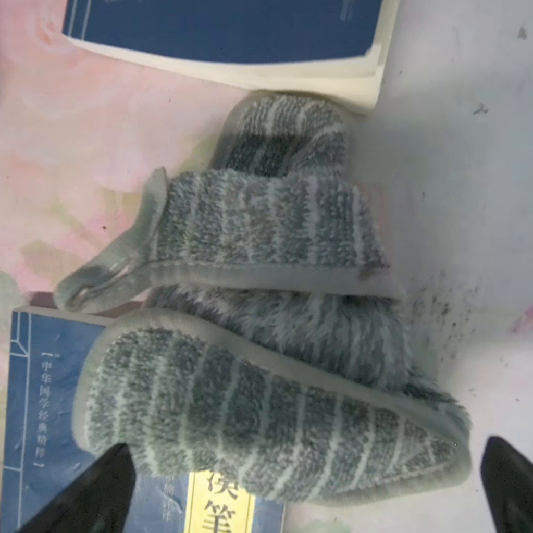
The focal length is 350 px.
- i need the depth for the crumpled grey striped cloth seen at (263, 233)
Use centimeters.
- roughly 11.1 cm
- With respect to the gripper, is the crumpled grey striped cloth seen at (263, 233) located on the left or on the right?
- left
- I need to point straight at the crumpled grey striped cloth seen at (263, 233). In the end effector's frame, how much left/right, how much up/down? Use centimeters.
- 1.0 cm left, then 4.2 cm up
